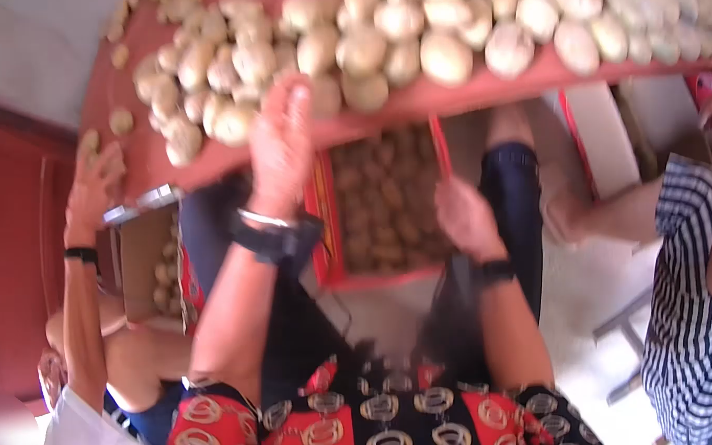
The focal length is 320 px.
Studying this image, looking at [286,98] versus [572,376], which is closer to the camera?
[286,98]

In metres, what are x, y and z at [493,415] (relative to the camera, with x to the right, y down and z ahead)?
(0.121, 0.173, 0.230)

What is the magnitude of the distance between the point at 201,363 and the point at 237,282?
0.10m

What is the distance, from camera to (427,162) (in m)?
0.72

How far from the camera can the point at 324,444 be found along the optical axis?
8.27 inches

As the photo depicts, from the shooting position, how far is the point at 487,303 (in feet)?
1.23

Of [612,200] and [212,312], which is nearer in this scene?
[212,312]

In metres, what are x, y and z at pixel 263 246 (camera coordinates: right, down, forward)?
(-0.086, 0.023, 0.292)

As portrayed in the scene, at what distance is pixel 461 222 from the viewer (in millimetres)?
469

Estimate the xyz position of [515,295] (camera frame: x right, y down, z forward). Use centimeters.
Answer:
(20.3, 9.5, 36.8)

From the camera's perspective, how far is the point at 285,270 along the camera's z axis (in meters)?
0.34

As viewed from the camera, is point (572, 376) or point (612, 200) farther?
point (572, 376)

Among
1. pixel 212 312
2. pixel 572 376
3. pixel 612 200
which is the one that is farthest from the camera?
pixel 572 376

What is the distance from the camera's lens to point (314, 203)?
0.60m

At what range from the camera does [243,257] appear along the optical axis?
0.29 m

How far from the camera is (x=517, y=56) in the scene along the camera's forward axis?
0.31 m

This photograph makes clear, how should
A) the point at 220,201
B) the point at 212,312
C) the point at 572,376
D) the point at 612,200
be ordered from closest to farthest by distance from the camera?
the point at 212,312
the point at 220,201
the point at 612,200
the point at 572,376

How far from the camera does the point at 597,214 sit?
53.2 centimetres

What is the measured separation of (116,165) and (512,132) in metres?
0.74

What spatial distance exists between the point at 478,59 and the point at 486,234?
0.23 m

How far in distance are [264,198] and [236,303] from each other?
0.10 m

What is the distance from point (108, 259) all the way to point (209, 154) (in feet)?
2.83

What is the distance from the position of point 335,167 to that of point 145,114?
45.9 cm
